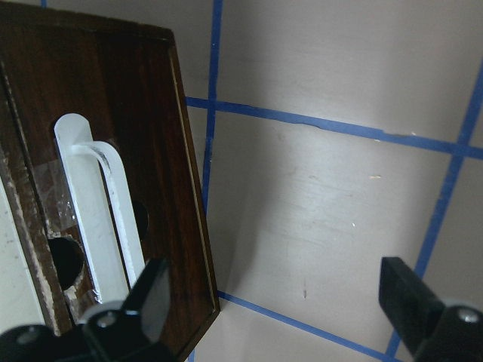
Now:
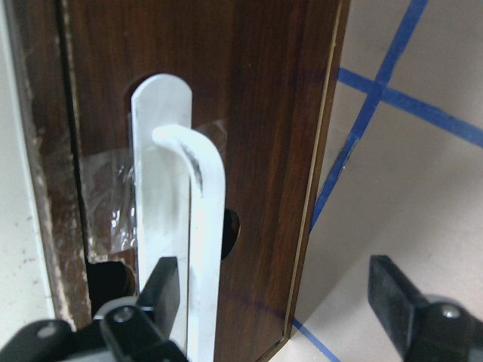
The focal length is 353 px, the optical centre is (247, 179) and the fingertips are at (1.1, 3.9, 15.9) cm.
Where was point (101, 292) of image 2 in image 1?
[61, 262]
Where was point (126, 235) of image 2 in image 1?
[69, 217]
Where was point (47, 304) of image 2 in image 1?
[26, 273]
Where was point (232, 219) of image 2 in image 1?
[141, 209]
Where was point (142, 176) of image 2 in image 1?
[71, 176]
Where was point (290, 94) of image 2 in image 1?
[155, 119]
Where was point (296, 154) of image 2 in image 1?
[174, 158]
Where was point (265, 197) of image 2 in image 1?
[160, 191]
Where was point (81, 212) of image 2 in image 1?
[37, 203]
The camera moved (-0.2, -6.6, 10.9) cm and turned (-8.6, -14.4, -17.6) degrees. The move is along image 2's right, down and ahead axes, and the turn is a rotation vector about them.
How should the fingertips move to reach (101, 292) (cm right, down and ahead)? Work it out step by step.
Same point in image 1: (61, 262)
Lens distortion: small
With the camera's turn undone = (61, 262) rotated by (8.6, 14.4, 17.6) degrees = (157, 162)
Shift in y = 162 - 292 = -130 px
Pixels from centre = 162 - 179 = -17 px
Depth = (focal length * move down - pixels from centre * move ahead) / shift = (353 * (-6.6) - (-17) * 10.9) / (-130) = (-2329.8 - (-185.3)) / (-130) = -2144.5 / (-130) = 16.5 cm
Right of the camera = (x - centre x) * depth / focal length = (101 - 247) * 16.5 / 353 = -6.8 cm
Down from the camera = (y - centre y) * depth / focal length = (292 - 179) * 16.5 / 353 = 5.3 cm
From the fingertips = (right, down, depth) - fingertips = (-6.8, 5.3, 16.5) - (1.1, 3.9, 15.9) = (-7.9, 1.4, 0.6) cm
Between the fingers? no
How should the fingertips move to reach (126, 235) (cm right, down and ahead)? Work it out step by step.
Same point in image 1: (69, 217)
Lens distortion: small
With the camera's turn undone = (69, 217) rotated by (8.6, 14.4, 17.6) degrees = (173, 125)
Shift in y = 125 - 235 = -110 px
Pixels from centre = 125 - 179 = -54 px
Depth = (focal length * move down - pixels from centre * move ahead) / shift = (353 * (-6.6) - (-54) * 10.9) / (-110) = (-2329.8 - (-588.6)) / (-110) = -1741.2 / (-110) = 15.8 cm
Right of the camera = (x - centre x) * depth / focal length = (126 - 247) * 15.8 / 353 = -5.4 cm
Down from the camera = (y - centre y) * depth / focal length = (235 - 179) * 15.8 / 353 = 2.5 cm
From the fingertips = (right, down, depth) - fingertips = (-5.4, 2.5, 15.8) - (1.1, 3.9, 15.9) = (-6.5, -1.4, -0.1) cm
Between the fingers? no
